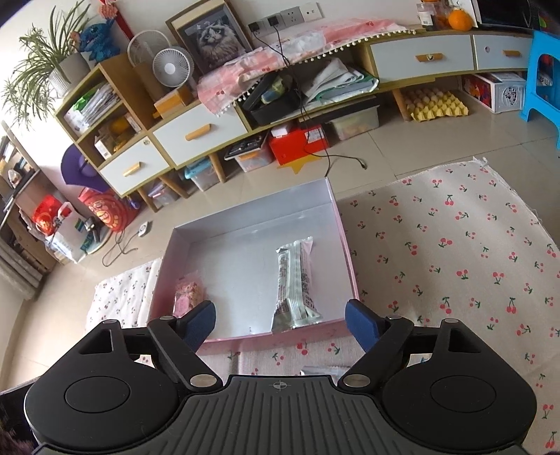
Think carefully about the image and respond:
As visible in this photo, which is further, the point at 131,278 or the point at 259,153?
the point at 259,153

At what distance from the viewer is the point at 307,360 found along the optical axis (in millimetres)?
237

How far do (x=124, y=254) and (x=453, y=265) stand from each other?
1368mm

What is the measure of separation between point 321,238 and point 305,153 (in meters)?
0.784

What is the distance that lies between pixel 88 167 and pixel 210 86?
0.782 meters

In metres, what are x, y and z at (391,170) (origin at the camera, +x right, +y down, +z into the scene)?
(0.369, -0.238, 0.802)

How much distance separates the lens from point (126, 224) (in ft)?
4.373

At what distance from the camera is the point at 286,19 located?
0.803 metres

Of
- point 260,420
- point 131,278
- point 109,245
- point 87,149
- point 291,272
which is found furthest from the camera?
point 109,245

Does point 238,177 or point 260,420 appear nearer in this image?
point 260,420

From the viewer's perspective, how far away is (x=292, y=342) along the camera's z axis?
0.794 ft

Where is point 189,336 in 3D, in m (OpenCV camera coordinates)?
(-0.037, 0.039, 0.097)

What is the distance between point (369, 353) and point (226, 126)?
1.010 meters

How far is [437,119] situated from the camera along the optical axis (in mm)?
875

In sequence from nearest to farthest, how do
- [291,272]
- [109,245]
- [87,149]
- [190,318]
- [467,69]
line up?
[190,318]
[291,272]
[467,69]
[87,149]
[109,245]

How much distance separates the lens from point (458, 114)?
82.7 cm

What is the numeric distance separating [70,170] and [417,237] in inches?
58.40

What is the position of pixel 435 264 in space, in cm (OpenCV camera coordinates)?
(16.3, 2.5, 24.1)

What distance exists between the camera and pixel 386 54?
2.275 ft

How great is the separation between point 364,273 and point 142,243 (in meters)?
1.167

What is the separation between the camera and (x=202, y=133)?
3.047 feet

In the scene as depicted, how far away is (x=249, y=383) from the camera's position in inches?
2.21

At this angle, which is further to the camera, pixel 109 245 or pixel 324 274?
pixel 109 245
